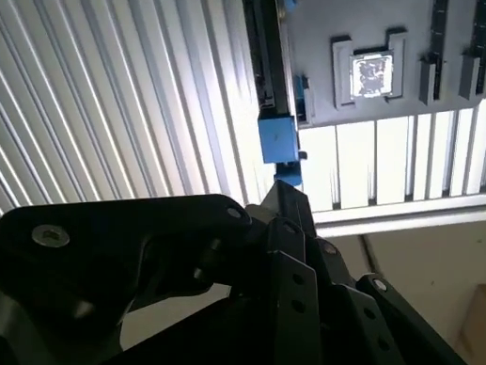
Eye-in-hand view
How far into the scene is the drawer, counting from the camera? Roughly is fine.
Can't see any drawer

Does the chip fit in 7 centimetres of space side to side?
Yes

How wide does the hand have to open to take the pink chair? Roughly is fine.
No pink chair visible

